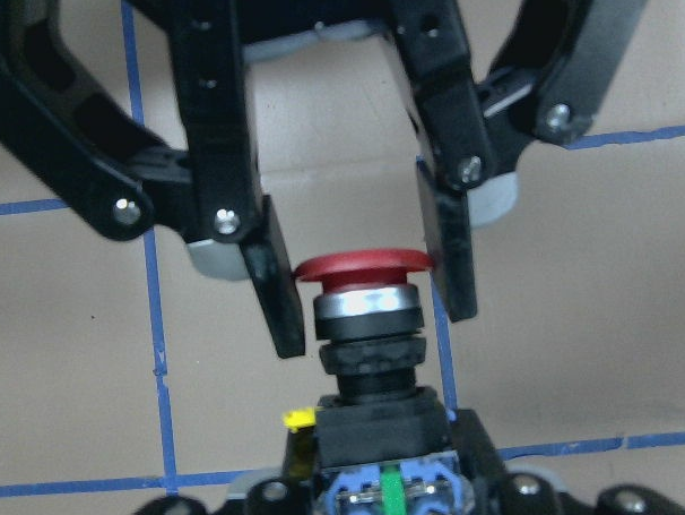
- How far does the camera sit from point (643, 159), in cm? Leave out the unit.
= 41.3
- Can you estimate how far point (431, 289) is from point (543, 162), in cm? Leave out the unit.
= 13.7
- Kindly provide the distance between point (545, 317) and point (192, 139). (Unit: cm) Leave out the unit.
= 37.7
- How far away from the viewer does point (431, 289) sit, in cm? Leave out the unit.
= 42.6
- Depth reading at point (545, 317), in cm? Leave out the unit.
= 41.7
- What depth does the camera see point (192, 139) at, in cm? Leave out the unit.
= 10.1
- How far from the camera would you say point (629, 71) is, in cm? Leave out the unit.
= 41.5
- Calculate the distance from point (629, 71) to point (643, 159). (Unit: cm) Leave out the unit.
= 7.2
